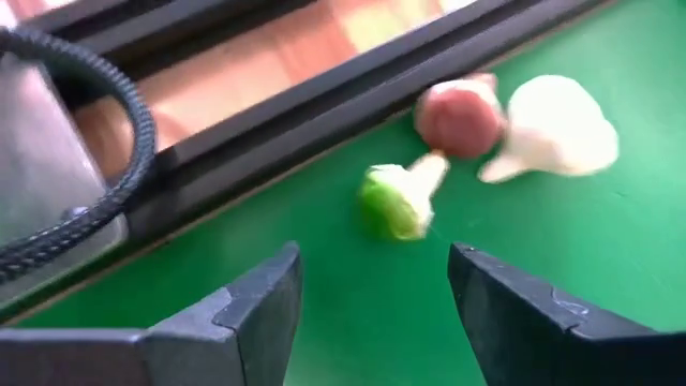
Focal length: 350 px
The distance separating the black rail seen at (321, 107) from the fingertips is 0.055 metres.
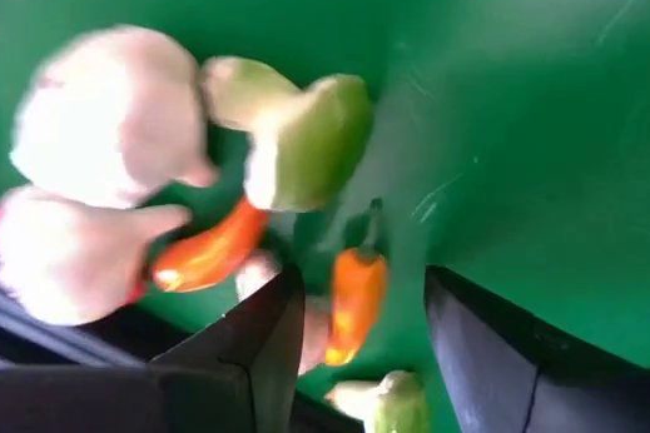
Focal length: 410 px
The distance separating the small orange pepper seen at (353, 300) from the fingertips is 0.007 metres.
